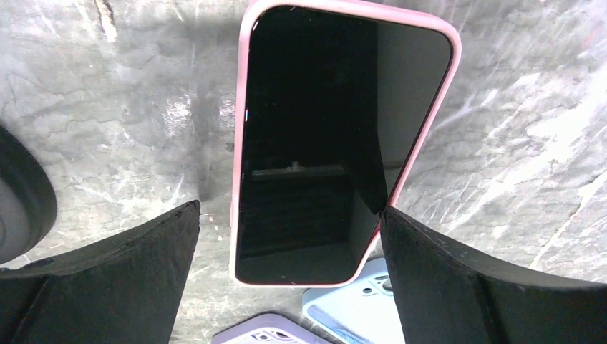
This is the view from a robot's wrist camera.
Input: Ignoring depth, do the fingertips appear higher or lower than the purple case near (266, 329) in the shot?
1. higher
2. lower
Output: 1
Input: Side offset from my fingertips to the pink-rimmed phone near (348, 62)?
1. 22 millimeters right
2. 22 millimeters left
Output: 1
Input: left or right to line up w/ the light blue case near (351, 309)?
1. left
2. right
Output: 2
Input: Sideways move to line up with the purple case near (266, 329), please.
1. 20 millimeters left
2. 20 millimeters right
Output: 1
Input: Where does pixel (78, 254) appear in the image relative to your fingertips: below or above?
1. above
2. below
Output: 2
